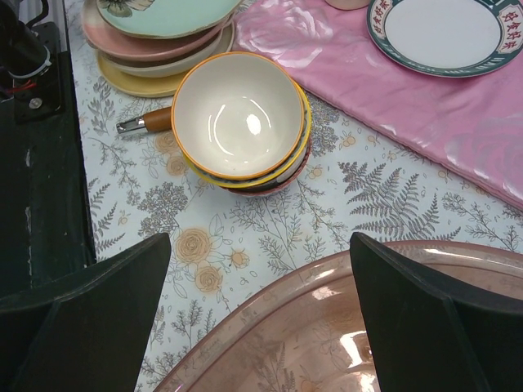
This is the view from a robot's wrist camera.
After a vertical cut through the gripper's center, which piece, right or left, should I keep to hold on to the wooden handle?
left
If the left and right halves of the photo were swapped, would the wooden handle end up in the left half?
no
